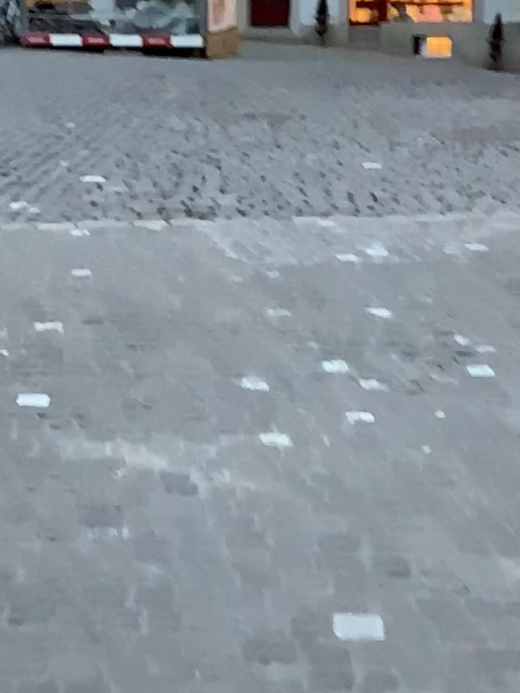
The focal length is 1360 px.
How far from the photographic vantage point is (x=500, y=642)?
2.83 metres

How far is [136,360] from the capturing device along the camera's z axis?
4.63 metres

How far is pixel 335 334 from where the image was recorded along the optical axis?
501 centimetres

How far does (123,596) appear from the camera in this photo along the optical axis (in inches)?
116

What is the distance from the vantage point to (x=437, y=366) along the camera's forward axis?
474cm

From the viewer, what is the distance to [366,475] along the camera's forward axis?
375 centimetres

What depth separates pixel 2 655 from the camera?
2.66 m

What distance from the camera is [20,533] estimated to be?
10.6 ft
